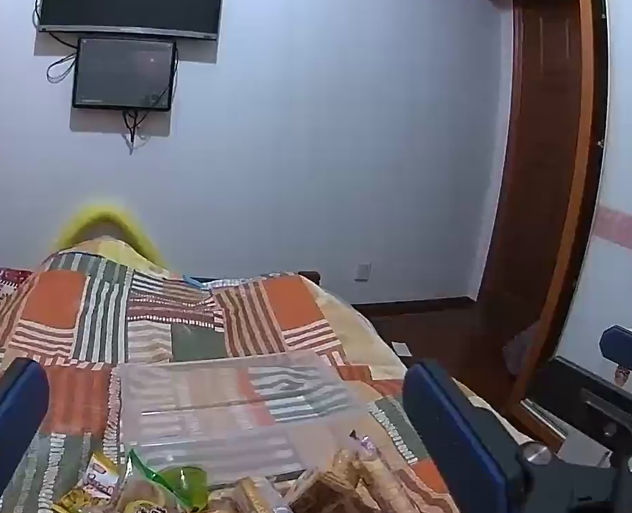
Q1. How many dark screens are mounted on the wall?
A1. Two.

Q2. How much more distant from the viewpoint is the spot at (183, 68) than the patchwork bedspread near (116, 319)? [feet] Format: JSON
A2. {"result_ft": 2.6}

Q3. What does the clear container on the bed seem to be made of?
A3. It seems to be made of transparent plastic.

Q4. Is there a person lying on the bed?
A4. No, there is nobody on the bed.

